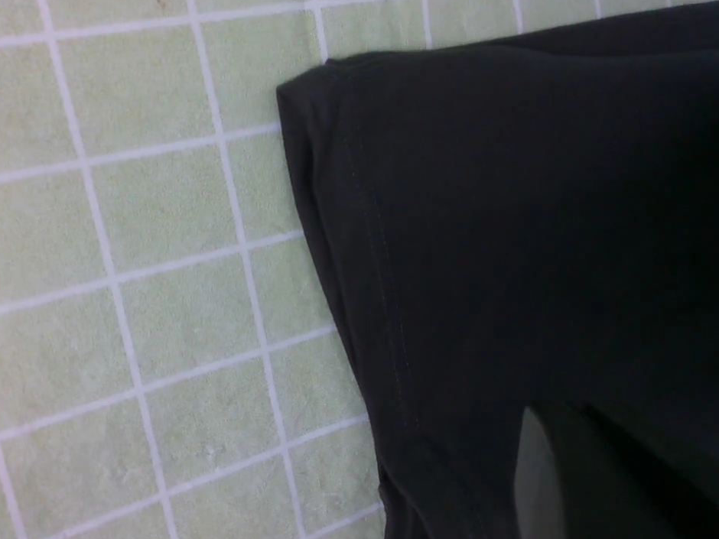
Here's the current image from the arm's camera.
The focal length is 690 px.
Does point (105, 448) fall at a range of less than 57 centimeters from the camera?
Yes.
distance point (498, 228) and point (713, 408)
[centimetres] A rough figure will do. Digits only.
17
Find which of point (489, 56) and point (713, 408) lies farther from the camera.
point (713, 408)
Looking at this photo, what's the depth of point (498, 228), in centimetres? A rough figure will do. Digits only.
30
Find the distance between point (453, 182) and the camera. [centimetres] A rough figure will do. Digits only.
29
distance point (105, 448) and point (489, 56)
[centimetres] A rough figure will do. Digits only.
21
